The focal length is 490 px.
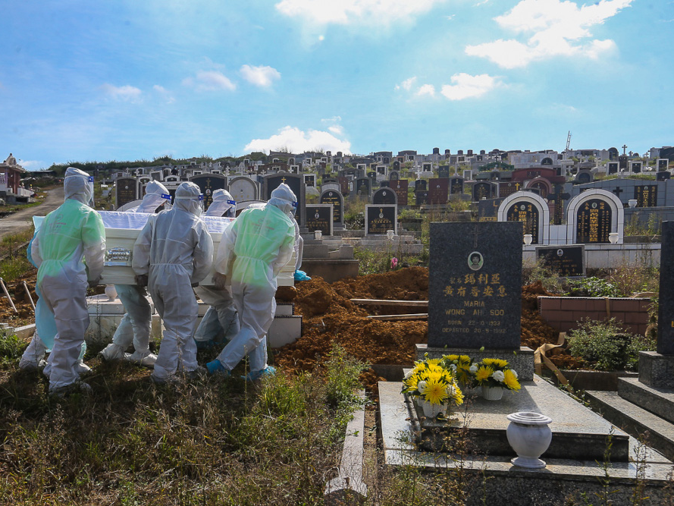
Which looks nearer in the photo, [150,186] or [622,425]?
[622,425]

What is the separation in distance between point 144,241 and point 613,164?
1493 inches

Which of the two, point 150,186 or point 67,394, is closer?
point 67,394

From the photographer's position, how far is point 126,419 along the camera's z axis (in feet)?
12.8

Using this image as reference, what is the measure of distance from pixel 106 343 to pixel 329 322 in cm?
299

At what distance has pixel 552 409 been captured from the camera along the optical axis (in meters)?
4.30

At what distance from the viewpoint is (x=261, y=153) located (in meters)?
55.3

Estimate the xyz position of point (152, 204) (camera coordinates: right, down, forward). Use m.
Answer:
(-2.55, -0.67, 6.77)

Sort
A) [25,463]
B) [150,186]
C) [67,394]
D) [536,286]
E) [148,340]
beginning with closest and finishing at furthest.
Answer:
[25,463] < [67,394] < [148,340] < [150,186] < [536,286]

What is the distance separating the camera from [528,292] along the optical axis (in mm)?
8105

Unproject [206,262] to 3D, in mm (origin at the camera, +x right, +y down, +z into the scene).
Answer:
(-1361, 95, 5121)

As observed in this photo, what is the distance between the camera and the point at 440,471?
3.18 meters

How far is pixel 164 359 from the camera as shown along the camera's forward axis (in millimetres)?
4907

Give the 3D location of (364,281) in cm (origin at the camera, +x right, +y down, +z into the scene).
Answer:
(53, 56, 961)

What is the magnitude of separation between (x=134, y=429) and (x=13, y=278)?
29.8ft

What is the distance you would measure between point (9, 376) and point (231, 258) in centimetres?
257

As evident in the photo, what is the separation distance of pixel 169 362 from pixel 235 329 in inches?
51.1

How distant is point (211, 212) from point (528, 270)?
6630 millimetres

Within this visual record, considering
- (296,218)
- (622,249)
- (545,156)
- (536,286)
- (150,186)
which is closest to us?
(150,186)

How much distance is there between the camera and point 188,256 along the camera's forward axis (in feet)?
16.4

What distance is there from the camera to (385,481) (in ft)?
9.05

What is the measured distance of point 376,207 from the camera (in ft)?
57.4

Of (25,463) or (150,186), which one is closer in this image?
(25,463)
